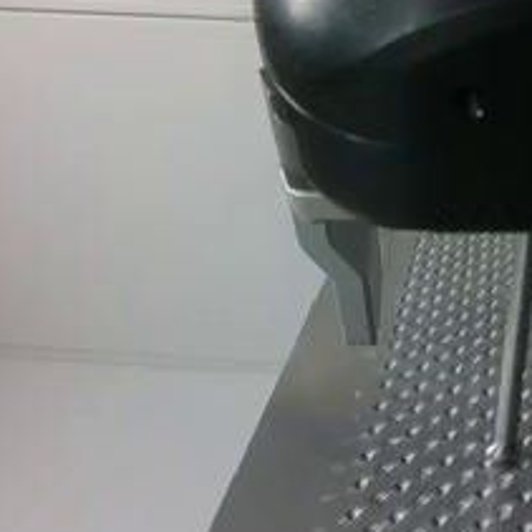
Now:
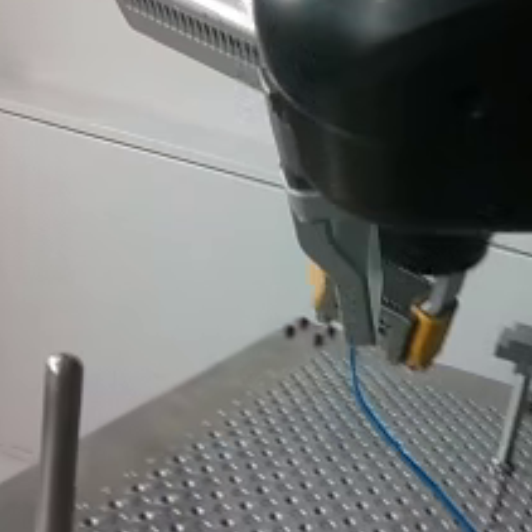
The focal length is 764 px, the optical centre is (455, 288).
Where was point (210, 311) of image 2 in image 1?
[217, 167]
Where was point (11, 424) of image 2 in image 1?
[40, 328]
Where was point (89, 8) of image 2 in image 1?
out of view
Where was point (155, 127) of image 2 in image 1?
out of view
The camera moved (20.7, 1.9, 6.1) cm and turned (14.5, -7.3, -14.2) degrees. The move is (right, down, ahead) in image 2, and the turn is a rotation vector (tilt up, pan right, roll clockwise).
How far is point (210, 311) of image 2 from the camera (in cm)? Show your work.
Same point in image 1: (217, 167)
Lens distortion: small
Without the rotation = (217, 167) rotated by (-14.5, 7.3, 14.2) degrees = (334, 320)
Shift in x = 334 − 210 = 124 px
Pixels from centre = 334 − 455 = -121 px
Depth = (focal length × move right − pixels from centre × move ahead) / shift = (764 × 20.7 − (-121) × 6.1) / 124 = (15814.8 − (-738.1)) / 124 = 16552.9 / 124 = 133.5 cm
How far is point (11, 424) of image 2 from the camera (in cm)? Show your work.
Same point in image 1: (40, 328)
Lens distortion: small
Without the rotation = (40, 328) rotated by (-14.5, 7.3, 14.2) degrees = (128, 428)
Shift in x = 128 − 11 = 117 px
Pixels from centre = 128 − 455 = -327 px
Depth = (focal length × move right − pixels from centre × move ahead) / shift = (764 × 20.7 − (-327) × 6.1) / 117 = (15814.8 − (-1994.7)) / 117 = 17809.5 / 117 = 152.2 cm
